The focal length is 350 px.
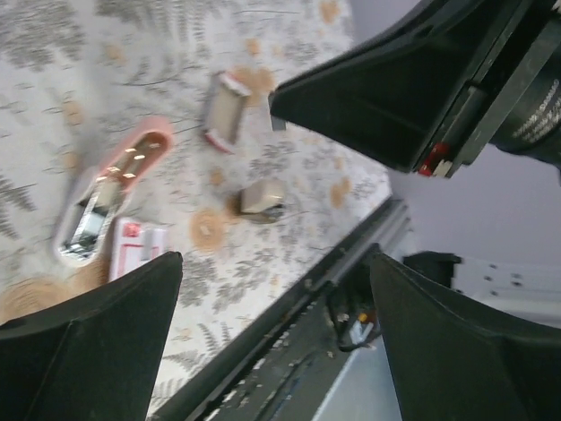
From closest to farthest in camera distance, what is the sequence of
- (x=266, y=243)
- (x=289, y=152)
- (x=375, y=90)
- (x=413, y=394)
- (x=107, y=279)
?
(x=413, y=394) → (x=375, y=90) → (x=107, y=279) → (x=266, y=243) → (x=289, y=152)

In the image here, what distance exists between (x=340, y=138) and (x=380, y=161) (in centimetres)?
2.5

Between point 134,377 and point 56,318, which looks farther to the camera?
point 134,377

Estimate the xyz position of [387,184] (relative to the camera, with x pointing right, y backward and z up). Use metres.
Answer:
(0.220, -0.716, 0.054)

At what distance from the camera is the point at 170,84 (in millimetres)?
309

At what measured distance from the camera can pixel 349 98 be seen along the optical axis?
177 mm

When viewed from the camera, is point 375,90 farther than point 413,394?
Yes

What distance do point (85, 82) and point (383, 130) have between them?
21.1cm

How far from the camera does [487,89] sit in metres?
0.154

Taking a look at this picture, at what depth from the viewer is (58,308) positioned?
8.6 centimetres

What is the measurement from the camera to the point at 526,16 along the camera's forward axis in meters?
0.139

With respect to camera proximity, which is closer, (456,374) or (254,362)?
(456,374)

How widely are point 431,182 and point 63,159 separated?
697mm

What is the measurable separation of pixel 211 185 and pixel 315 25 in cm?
35.2

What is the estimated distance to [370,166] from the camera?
650 millimetres

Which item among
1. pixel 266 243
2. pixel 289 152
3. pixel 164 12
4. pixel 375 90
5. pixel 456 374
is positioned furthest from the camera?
pixel 289 152

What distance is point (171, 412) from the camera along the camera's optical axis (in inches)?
10.91

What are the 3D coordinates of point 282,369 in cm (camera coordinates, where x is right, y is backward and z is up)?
(0.3, -38.8, -17.9)

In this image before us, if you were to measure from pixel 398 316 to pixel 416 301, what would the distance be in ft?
0.056

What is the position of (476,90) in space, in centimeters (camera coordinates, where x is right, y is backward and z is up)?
(8.8, -15.5, 5.4)

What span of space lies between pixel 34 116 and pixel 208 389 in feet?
0.839

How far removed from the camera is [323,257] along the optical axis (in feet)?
1.610

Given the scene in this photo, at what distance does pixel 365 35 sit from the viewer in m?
0.700
